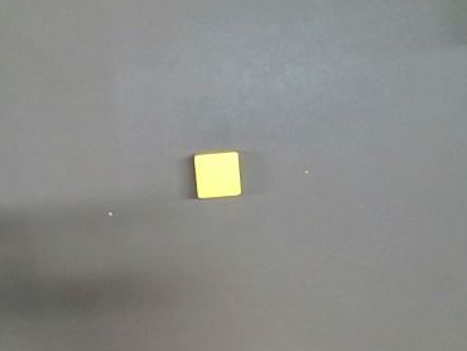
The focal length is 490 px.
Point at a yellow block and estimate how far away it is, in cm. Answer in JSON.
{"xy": [217, 176], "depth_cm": 55.8}
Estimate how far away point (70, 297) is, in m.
0.632
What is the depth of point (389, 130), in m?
0.581
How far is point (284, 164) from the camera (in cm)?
59.2
